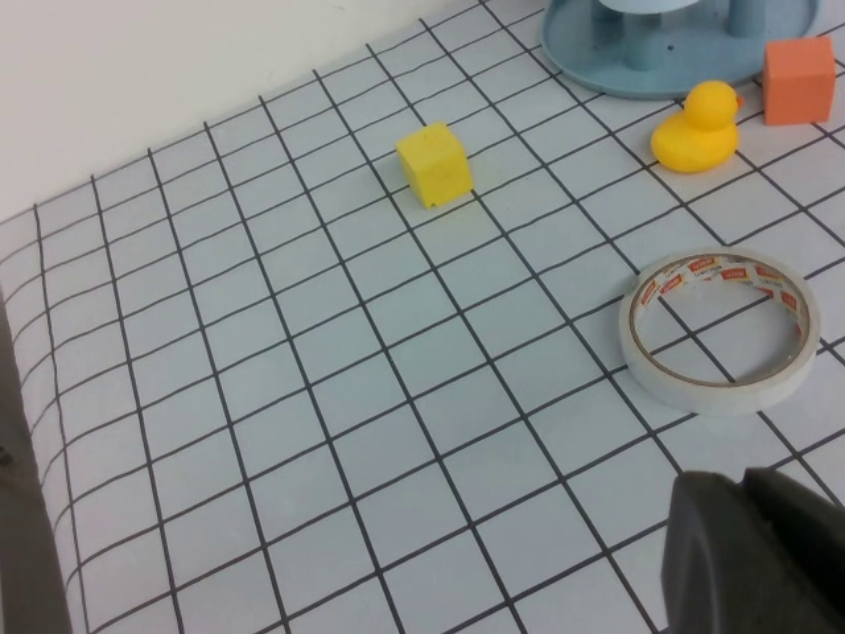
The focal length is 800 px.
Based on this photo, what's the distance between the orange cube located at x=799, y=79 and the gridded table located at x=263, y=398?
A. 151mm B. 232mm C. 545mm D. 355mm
D. 355mm

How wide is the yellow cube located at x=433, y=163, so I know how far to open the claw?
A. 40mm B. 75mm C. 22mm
A. 40mm

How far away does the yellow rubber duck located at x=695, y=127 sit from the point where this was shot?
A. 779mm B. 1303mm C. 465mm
C. 465mm

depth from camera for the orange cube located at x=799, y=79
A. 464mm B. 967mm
A. 464mm

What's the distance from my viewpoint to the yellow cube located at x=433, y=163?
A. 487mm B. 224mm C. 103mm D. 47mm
A. 487mm

